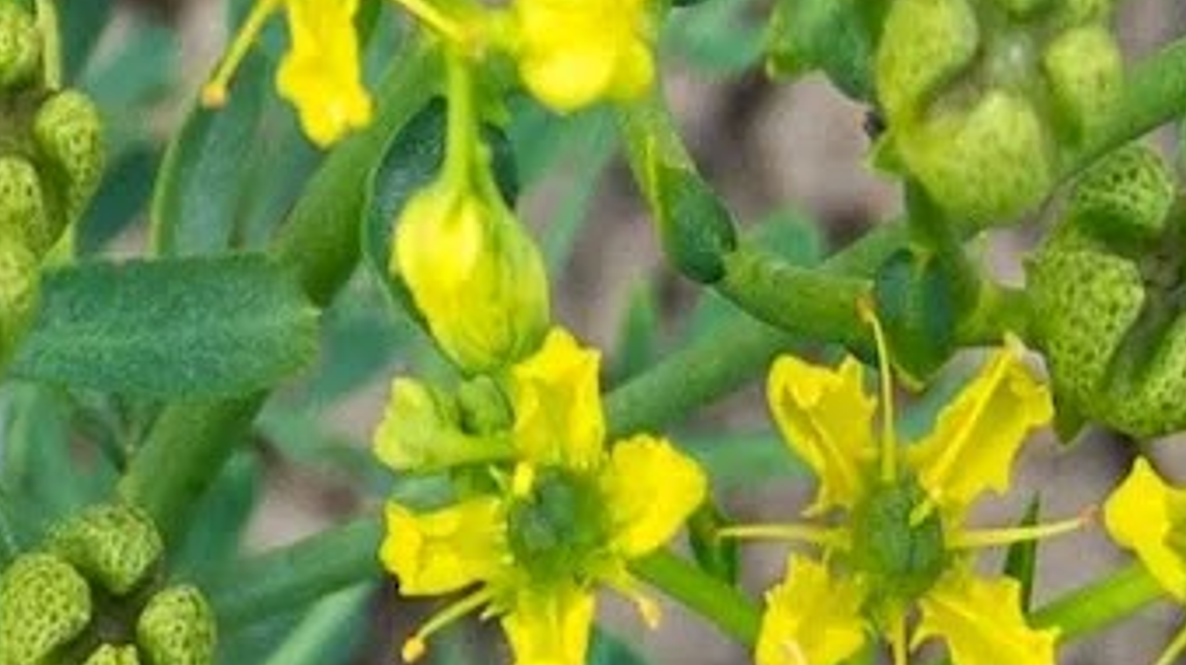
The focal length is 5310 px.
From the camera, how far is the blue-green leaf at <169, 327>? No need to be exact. Relative to the camera, the blue-green leaf at <169, 327> sits at a depth of 24 centimeters.
